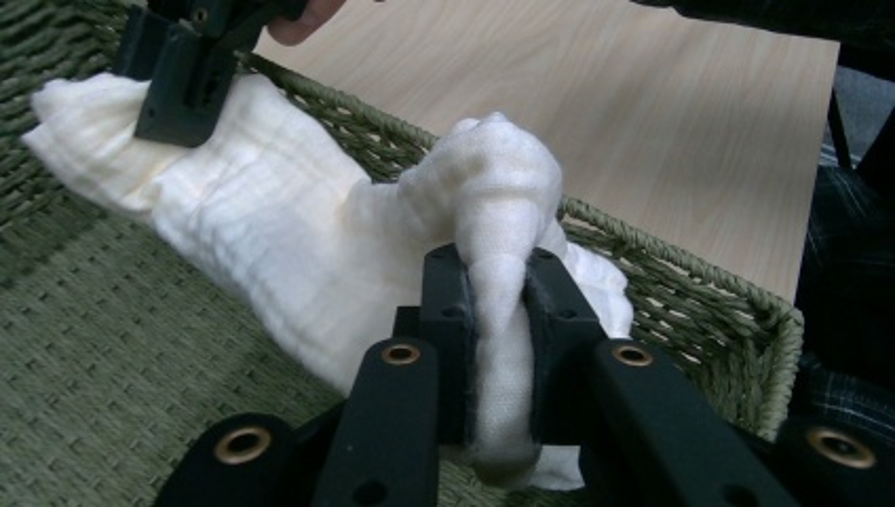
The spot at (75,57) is 7.6 centimeters above the table.
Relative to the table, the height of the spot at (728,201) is 0.0 centimeters.
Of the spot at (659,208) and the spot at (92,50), the spot at (659,208) is lower.
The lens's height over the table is 25.3 centimeters.
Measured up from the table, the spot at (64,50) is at 8.2 centimeters.
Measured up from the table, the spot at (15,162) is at 4.0 centimeters.
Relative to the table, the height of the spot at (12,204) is 1.9 centimeters.
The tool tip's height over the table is 15.3 centimeters.
